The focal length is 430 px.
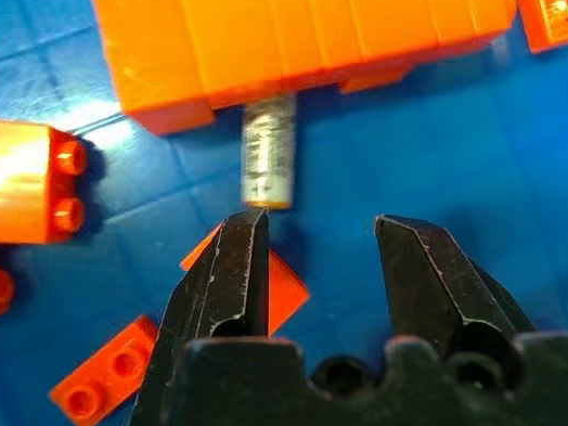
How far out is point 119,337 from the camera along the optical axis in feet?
0.38

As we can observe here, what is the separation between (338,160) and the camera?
128mm

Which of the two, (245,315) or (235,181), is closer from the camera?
(245,315)

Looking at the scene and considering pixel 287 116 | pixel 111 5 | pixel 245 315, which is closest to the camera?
pixel 245 315

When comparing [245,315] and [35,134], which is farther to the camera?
[35,134]

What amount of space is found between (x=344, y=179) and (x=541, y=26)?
0.08 meters

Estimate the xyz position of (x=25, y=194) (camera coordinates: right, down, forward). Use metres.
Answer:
(-0.063, -0.005, 0.105)

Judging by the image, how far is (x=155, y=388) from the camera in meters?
0.06

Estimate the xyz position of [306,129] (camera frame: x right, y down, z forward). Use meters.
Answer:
(0.007, -0.025, 0.127)

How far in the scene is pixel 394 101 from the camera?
130 mm

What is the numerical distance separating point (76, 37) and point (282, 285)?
0.296 ft

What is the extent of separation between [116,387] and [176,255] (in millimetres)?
39

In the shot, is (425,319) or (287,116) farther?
(287,116)

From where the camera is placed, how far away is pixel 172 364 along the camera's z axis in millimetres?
64

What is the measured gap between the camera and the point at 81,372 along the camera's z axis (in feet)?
0.37

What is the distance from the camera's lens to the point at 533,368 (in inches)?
2.19

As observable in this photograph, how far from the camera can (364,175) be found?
0.424ft

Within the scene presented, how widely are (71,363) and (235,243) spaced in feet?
0.22

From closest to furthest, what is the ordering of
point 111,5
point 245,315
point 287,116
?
point 245,315
point 111,5
point 287,116

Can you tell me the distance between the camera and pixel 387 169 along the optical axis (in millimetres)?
130

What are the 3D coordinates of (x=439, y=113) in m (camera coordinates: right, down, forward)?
(0.049, -0.031, 0.132)

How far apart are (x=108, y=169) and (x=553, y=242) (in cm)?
14.0
